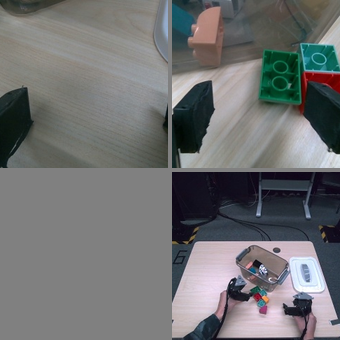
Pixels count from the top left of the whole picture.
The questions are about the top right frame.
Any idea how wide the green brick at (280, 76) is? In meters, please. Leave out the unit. 0.032
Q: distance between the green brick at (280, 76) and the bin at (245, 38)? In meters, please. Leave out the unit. 0.043
